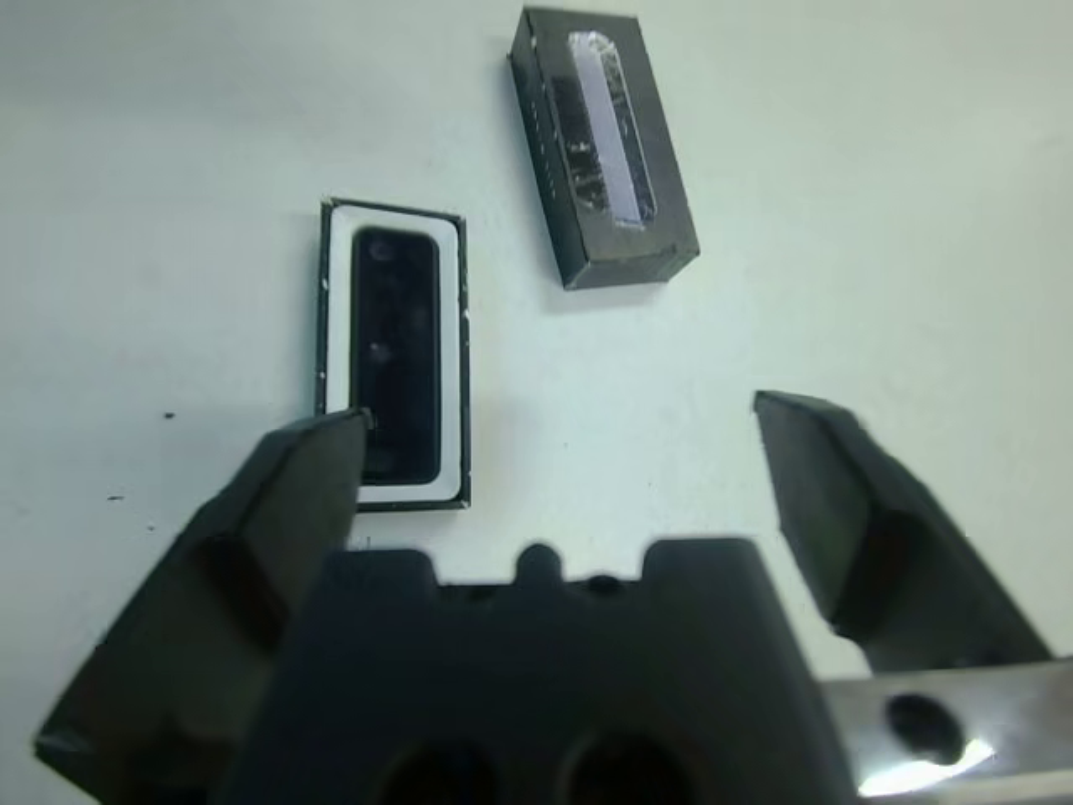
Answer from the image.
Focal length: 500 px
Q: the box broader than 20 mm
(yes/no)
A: yes
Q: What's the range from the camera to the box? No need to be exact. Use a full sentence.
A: Seen from the camera, the box lies at a depth of 162 mm.
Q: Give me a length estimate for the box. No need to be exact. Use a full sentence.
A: Based on the photo, the length of the box is estimated at 105 mm.
